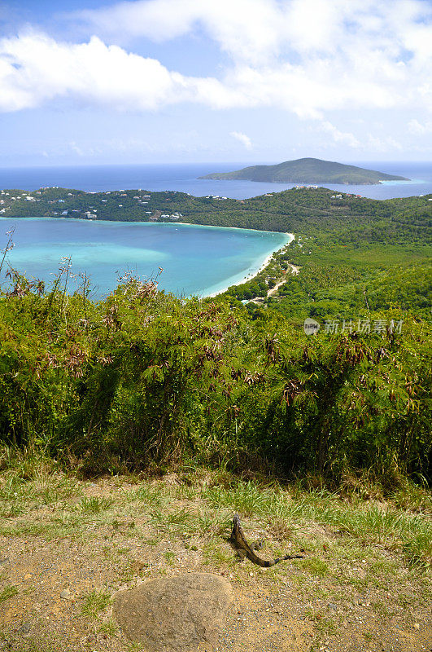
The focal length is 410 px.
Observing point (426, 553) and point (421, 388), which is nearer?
point (426, 553)

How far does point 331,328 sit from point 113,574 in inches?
87.5

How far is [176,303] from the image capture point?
11.5 ft

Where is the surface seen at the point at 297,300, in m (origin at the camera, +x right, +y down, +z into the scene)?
(6.67, -2.10, 33.88)

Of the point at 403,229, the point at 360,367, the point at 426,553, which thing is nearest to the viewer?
the point at 426,553

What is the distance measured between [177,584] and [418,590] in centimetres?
122

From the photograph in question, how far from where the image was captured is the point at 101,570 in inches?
82.4

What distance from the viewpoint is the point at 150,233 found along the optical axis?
65.4 meters

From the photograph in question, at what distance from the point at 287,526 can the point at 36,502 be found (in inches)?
65.2

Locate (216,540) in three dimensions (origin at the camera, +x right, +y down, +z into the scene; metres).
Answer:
(0.00, 1.23, 2.37)

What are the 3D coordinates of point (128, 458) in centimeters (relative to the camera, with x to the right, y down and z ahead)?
(-70, 106, 332)

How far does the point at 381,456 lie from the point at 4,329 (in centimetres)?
301

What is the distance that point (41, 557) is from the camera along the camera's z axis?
216cm

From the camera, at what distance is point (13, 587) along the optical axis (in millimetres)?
1938

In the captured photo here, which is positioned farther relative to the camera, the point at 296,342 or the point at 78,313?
the point at 78,313

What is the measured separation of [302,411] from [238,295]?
31.2m

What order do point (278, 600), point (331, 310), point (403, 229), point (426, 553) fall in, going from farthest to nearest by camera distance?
point (403, 229) → point (331, 310) → point (426, 553) → point (278, 600)

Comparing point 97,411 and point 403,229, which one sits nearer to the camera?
point 97,411

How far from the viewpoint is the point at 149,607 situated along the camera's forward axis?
187cm

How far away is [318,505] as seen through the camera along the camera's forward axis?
2.89 meters

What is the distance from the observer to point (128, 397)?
3283 millimetres

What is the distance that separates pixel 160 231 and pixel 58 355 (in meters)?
66.6

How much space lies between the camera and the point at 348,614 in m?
1.91
